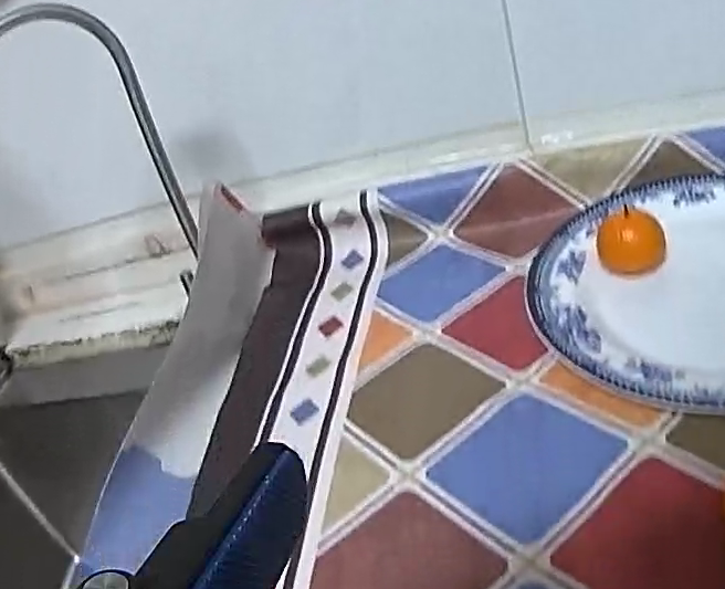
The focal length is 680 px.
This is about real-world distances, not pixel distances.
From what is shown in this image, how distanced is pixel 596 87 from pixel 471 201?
0.118 meters

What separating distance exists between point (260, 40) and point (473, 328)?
0.809 feet

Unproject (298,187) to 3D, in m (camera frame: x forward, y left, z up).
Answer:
(0.498, 0.049, 0.078)

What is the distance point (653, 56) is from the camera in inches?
16.16

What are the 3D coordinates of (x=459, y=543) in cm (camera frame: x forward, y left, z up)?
(26.6, -3.6, -10.3)

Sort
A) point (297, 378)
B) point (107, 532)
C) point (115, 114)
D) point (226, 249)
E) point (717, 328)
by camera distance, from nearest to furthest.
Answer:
point (717, 328)
point (107, 532)
point (297, 378)
point (226, 249)
point (115, 114)

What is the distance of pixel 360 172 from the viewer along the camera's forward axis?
0.485 metres

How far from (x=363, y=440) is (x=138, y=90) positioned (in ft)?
0.780

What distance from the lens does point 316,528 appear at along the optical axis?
29.7 centimetres

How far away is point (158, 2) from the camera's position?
438 mm

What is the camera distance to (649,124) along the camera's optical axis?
0.431 m

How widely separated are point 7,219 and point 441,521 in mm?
488

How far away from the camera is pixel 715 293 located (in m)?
0.334

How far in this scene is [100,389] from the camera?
48.8 centimetres

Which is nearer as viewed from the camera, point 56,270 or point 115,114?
point 115,114

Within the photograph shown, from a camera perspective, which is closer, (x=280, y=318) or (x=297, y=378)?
(x=297, y=378)

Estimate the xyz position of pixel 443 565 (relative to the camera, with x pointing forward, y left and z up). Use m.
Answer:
(0.259, -0.028, -0.109)

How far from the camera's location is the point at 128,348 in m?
0.518

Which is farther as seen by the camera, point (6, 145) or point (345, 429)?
point (6, 145)

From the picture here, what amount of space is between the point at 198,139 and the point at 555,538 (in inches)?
14.98

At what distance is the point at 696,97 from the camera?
1.380 feet

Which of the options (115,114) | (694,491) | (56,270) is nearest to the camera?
(694,491)

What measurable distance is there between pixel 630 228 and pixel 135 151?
37.2cm
